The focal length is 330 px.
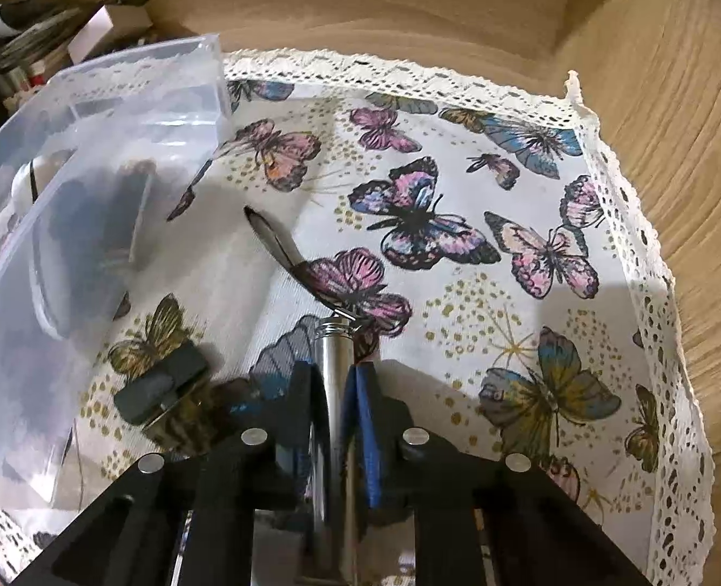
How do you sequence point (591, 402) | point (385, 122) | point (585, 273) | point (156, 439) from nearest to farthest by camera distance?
point (156, 439) → point (591, 402) → point (585, 273) → point (385, 122)

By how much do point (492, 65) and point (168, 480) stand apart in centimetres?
39.0

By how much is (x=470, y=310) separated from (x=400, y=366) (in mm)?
43

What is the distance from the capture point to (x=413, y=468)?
0.233 feet

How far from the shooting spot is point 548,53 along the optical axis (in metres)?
0.230

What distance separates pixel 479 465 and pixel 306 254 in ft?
0.384

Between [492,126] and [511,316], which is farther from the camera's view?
[492,126]

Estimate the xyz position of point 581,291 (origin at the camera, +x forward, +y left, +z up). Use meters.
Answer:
(0.156, -0.124, 0.001)

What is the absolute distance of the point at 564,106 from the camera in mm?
211

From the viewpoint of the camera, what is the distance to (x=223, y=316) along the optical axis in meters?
0.135

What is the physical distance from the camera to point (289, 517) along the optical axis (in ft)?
0.316

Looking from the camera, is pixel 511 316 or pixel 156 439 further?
pixel 511 316

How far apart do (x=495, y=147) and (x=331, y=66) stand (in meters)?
0.144

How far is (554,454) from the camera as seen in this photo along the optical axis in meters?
0.112

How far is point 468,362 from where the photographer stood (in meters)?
0.133

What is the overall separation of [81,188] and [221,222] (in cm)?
7.8

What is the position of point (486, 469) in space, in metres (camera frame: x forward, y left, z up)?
(0.069, -0.031, -0.042)

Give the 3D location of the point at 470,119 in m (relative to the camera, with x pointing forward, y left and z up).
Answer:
(0.223, -0.088, 0.133)

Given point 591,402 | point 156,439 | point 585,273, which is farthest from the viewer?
point 585,273

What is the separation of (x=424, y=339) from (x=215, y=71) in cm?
18.4

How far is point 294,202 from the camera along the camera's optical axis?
0.170 meters

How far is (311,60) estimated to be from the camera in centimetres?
22.3

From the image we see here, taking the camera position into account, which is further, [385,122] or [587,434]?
[385,122]
